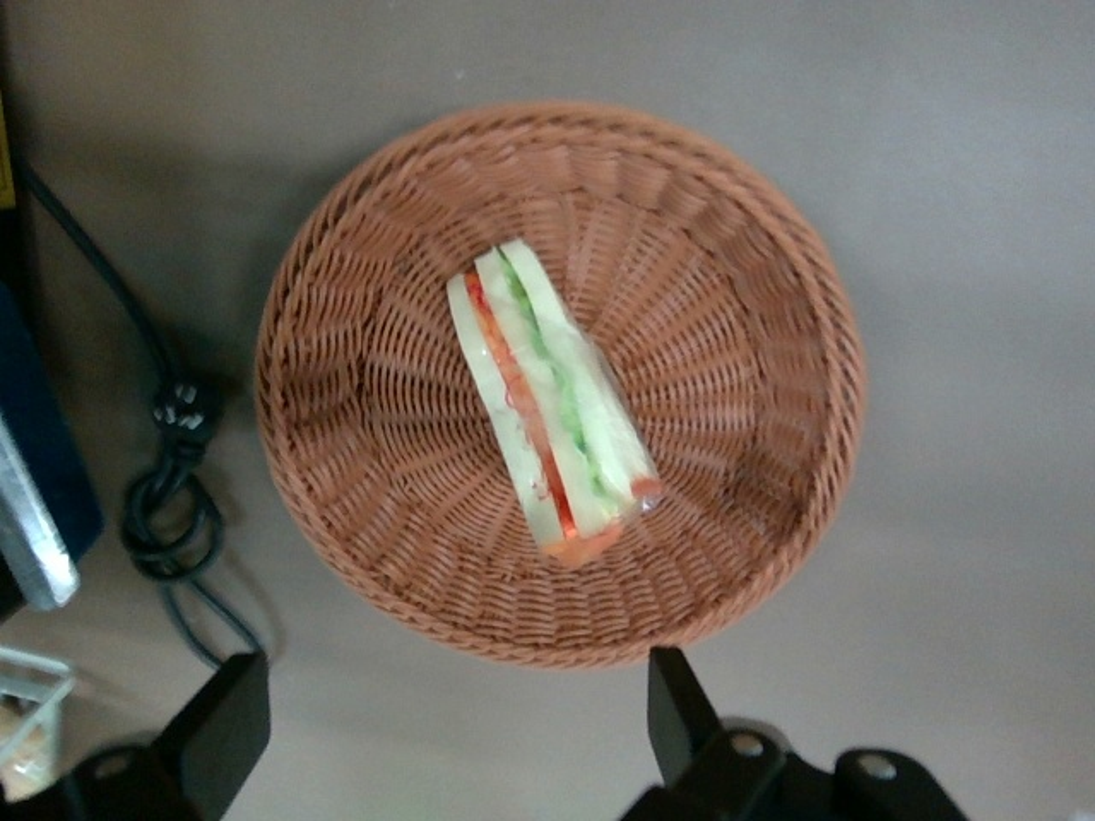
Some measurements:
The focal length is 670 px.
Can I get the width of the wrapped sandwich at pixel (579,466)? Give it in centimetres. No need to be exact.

5 cm

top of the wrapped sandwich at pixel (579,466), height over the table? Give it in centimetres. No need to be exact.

13 cm

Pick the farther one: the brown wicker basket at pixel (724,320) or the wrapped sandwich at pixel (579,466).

the brown wicker basket

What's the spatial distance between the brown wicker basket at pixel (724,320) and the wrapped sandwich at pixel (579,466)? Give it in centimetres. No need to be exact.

13 cm

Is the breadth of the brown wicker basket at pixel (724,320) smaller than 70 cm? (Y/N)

Y

